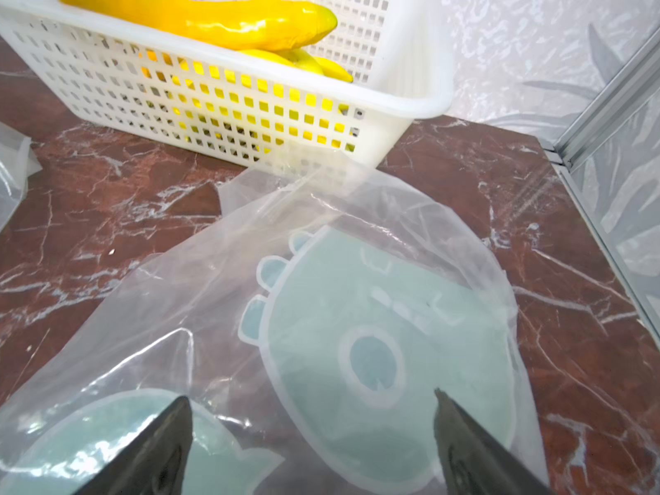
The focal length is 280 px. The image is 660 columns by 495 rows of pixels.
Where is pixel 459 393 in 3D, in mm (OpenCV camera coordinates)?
(81, 86, 181)

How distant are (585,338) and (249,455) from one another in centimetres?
25.4

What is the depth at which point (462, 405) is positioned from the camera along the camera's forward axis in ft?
0.583

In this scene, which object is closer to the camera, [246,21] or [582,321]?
[246,21]

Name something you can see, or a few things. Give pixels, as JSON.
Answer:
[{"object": "clear plastic zip-top bag", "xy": [203, 300]}]

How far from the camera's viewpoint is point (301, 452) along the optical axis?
0.145 m

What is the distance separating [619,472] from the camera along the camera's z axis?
175 mm

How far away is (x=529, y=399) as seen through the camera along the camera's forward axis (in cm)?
19.0

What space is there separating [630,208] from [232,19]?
1.593ft

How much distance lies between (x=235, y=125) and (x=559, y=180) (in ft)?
1.235

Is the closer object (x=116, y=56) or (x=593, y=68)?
(x=116, y=56)

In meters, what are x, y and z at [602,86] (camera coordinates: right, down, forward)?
(0.357, -0.197, 0.394)

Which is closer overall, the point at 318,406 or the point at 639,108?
the point at 318,406

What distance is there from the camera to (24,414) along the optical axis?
128 mm

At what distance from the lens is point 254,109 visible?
0.195 metres

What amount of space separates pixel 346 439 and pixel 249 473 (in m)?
0.053

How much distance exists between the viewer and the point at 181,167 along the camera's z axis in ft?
0.795

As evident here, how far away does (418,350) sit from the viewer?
0.190 metres
